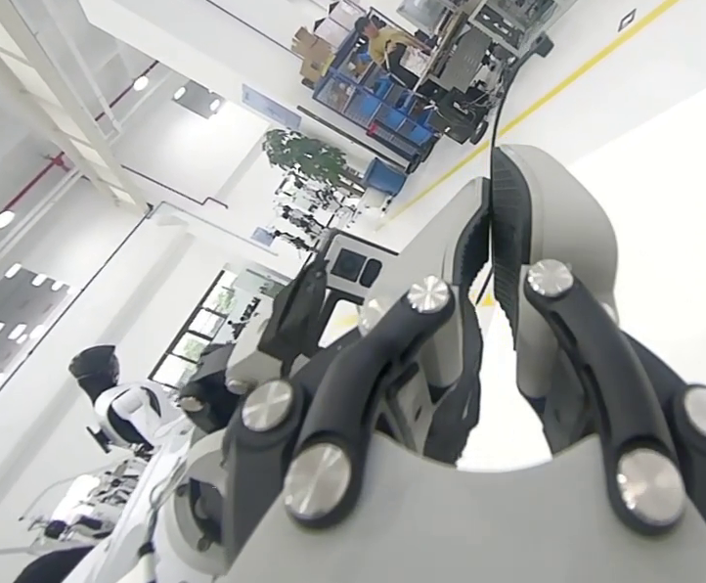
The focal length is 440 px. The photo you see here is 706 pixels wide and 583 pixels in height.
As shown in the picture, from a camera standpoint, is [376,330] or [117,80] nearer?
[376,330]

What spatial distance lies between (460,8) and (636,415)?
13.520ft

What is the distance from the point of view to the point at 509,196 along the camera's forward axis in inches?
4.12

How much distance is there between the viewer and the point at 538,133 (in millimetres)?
2351

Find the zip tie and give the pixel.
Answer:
(497, 123)

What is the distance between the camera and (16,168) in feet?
21.258

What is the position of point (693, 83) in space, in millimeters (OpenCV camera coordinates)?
(1219, -723, 1197)

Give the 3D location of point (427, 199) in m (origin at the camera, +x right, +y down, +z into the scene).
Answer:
(0.696, -0.865, 4.071)

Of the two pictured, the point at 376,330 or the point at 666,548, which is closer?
the point at 666,548

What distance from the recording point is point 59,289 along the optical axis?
6.707 m

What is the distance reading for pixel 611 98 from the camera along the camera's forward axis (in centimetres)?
170.2

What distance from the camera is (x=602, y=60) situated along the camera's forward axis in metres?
1.919

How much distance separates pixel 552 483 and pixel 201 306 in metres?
7.064

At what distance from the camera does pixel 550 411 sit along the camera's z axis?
0.298ft

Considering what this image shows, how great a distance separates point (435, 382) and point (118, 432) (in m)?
2.874

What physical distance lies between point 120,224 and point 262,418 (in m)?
7.608

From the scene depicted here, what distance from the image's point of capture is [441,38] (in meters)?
3.385

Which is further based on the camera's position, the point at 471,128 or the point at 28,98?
the point at 28,98
